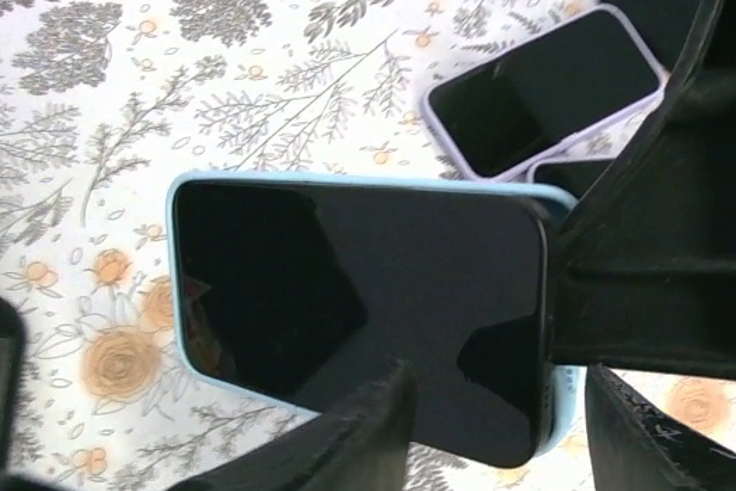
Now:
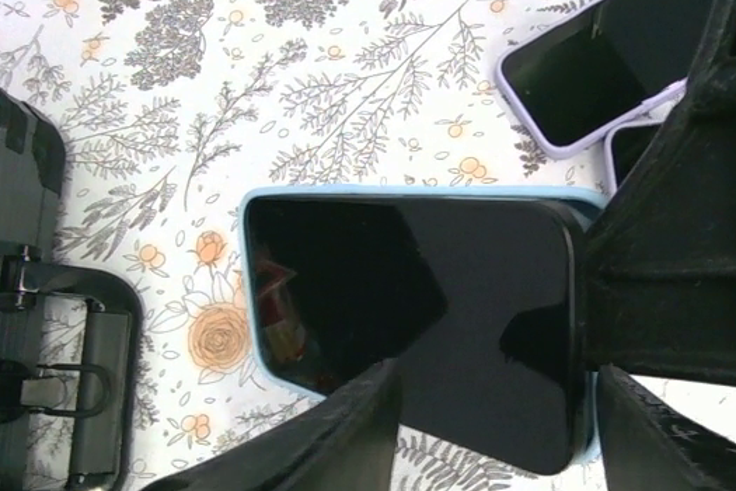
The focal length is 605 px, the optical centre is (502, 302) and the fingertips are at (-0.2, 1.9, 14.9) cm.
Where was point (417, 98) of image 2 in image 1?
[342, 124]
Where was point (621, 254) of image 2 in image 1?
[589, 251]
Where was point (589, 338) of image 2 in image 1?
[556, 332]
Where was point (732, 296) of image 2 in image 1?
[696, 294]
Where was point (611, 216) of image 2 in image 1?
[581, 215]
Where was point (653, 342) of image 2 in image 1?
[618, 337]
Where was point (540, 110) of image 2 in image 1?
[466, 142]
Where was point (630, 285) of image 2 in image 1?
[597, 281]
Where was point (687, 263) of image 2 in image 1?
[655, 260]
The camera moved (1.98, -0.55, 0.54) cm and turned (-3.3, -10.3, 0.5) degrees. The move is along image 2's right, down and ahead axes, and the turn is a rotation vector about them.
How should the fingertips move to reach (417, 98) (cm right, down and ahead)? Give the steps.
In image 1: (342, 124)
Lens distortion: small
With the camera's turn undone = (342, 124) rotated by (3.3, 10.3, -0.5) degrees = (451, 92)
Disparity in x = 451 − 417 = 34 px
Pixels from centre = 451 − 502 = -51 px
Depth = (focal length × move right − pixels from centre × move ahead) ÷ disparity = (605 × 1.98 − (-51) × 0.54) ÷ 34 = (1197.9 − (-27.54)) ÷ 34 = 1225.44 ÷ 34 = 36.0 cm
Right of the camera = (x − centre x) × depth ÷ focal length = (417 − 502) × 36.0 ÷ 605 = -5.1 cm
Down from the camera = (y − centre y) × depth ÷ focal length = (98 − 302) × 36.0 ÷ 605 = -12.1 cm
Offset = (right, down, depth) − fingertips = (-5.1, -12.1, 36.0) − (-0.2, 1.9, 14.9) = (-4.9, -14.0, 21.1) cm
Between the fingers? no
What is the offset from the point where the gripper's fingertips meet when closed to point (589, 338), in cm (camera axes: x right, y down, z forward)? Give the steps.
In image 1: (556, 332)
Lens distortion: small
With the camera's turn undone = (556, 332) rotated by (3.3, 10.3, -0.5) degrees = (669, 296)
Disparity in x = 669 − 589 = 80 px
Pixels from centre = 669 − 502 = 167 px
Depth = (focal length × move right − pixels from centre × move ahead) ÷ disparity = (605 × 1.98 − 167 × 0.54) ÷ 80 = (1197.9 − 90.18) ÷ 80 = 1107.72 ÷ 80 = 13.8 cm
Right of the camera = (x − centre x) × depth ÷ focal length = (589 − 502) × 13.8 ÷ 605 = 2.0 cm
Down from the camera = (y − centre y) × depth ÷ focal length = (338 − 302) × 13.8 ÷ 605 = 0.8 cm
Offset = (right, down, depth) − fingertips = (2.0, 0.8, 13.8) − (-0.2, 1.9, 14.9) = (2.2, -1.1, -1.1) cm
Between the fingers? maybe
